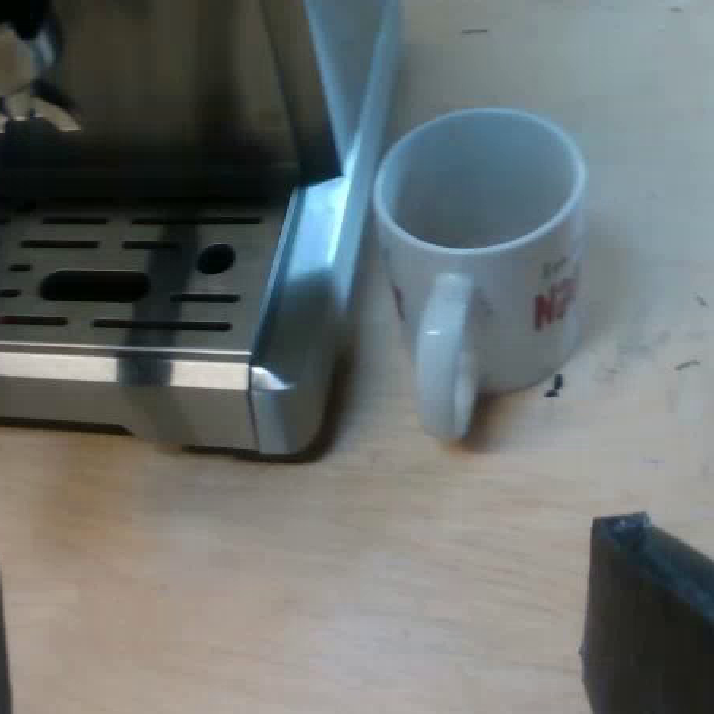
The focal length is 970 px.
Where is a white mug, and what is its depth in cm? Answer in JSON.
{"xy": [483, 188], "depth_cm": 42.6}
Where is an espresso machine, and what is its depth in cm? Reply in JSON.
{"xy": [129, 224], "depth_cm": 46.8}
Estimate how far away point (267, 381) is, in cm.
40.1
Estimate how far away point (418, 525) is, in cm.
40.9
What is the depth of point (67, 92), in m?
0.46
